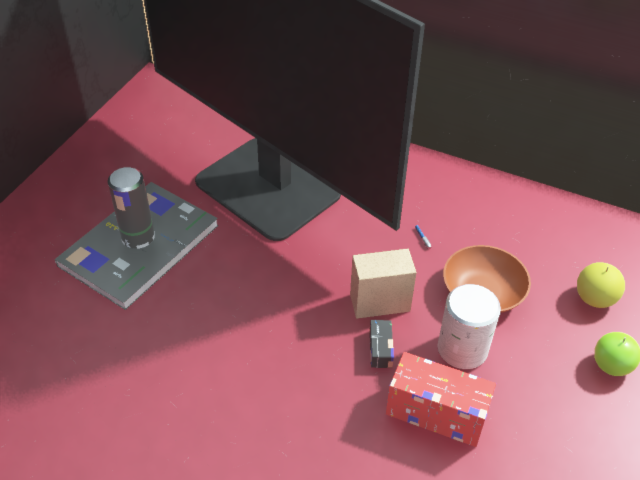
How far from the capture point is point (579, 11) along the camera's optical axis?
4.595 ft

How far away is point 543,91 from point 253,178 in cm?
57.4

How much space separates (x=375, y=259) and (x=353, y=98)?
9.36 inches

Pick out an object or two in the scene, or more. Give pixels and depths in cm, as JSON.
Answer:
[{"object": "monitor", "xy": [298, 101], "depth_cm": 121.3}, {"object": "book", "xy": [142, 265], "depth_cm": 128.0}]

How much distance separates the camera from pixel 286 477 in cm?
106.1

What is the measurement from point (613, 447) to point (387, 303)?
1.207 ft

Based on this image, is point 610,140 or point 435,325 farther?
point 610,140

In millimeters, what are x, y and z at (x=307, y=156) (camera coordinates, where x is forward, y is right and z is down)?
(1276, -20, -130)

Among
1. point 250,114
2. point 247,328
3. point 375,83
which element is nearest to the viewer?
point 375,83

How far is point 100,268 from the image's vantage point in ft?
4.182

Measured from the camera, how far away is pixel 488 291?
3.722 feet

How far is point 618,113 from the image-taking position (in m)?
1.500

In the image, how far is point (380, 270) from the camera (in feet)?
3.874

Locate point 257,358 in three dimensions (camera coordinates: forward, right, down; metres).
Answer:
(1.186, -0.091, 0.172)

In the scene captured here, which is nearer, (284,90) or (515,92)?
(284,90)

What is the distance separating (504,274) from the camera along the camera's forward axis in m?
1.288

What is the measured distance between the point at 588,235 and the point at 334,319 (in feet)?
1.514

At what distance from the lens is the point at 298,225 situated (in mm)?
1354
